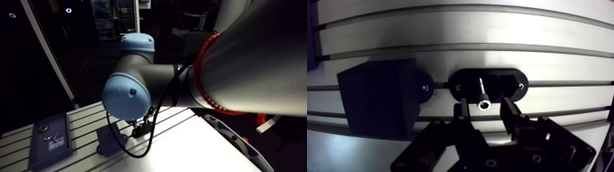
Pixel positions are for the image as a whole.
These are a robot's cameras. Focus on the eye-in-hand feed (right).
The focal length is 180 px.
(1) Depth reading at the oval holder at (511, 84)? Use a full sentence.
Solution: The depth of the oval holder at (511, 84) is 203 mm.
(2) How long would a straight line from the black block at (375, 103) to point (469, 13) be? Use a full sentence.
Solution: Between the black block at (375, 103) and point (469, 13), the distance is 149 mm.
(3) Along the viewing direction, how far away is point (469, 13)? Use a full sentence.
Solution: In this image, the depth of point (469, 13) is roughly 202 mm.
